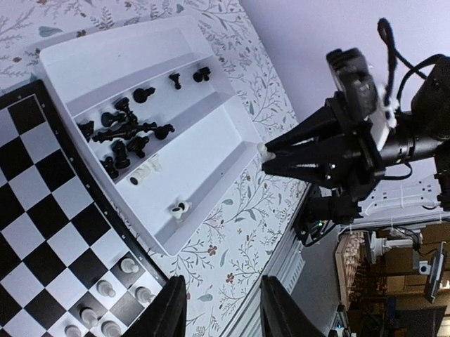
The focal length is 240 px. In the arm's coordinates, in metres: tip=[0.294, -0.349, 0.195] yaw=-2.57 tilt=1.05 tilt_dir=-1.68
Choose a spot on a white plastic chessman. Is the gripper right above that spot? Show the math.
White plastic chessman: pixel (129, 266)
Where the gripper would land: (96, 252)
Offset right in the picture ≈ 0.032 m
Offset up in the picture ≈ -0.013 m
Picture right, in the arm's axes = (cos(yaw), sin(yaw)) = (cos(-2.57), sin(-2.57)) = (-0.841, -0.541)
Picture up, in the arm's axes = (-sin(yaw), cos(yaw)) = (0.541, -0.841)
Move = offset right × picture right + offset up × picture up = 0.032 × (-0.841, -0.541) + (-0.013) × (0.541, -0.841) = (-0.034, -0.006) m
Goal = tip + move = (0.294, -0.349) + (-0.034, -0.006) = (0.260, -0.355) m
Distance to move = √((-0.034)² + (-0.006)²) = 0.035 m
Lined up (within 0.02 m)? 0.035 ≥ 0.02, so no
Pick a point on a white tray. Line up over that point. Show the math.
White tray: pixel (95, 69)
Where the gripper would land: (96, 252)
Offset right in the picture ≈ -0.032 m
Offset up in the picture ≈ 0.207 m
Picture right, in the arm's axes = (cos(yaw), sin(yaw)) = (cos(-2.57), sin(-2.57)) = (-0.841, -0.541)
Picture up, in the arm's axes = (-sin(yaw), cos(yaw)) = (0.541, -0.841)
Move = offset right × picture right + offset up × picture up = -0.032 × (-0.841, -0.541) + 0.207 × (0.541, -0.841) = (0.139, -0.157) m
Goal = tip + move = (0.294, -0.349) + (0.139, -0.157) = (0.433, -0.506) m
Distance to move = √(0.139² + (-0.157)²) = 0.210 m
Lined up before the move (within 0.02 m)? 0.210 ≥ 0.02, so no
